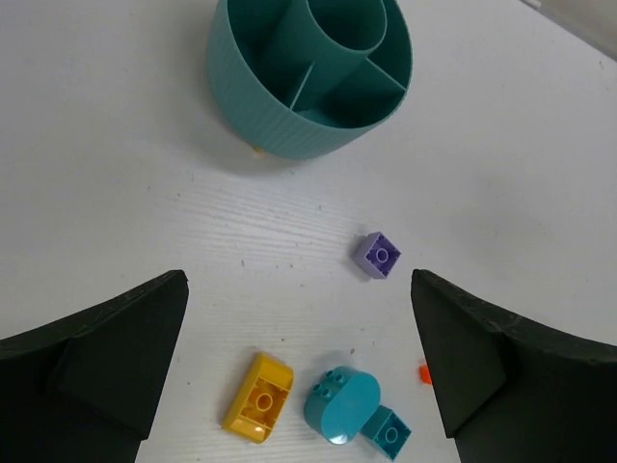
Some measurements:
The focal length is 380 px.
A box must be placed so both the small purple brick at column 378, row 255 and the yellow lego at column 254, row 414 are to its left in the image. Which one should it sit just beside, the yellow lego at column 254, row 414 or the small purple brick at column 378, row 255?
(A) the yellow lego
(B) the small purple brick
B
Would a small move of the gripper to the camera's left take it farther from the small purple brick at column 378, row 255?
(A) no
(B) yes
B
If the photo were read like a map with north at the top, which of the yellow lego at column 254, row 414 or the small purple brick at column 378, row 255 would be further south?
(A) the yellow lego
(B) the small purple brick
A
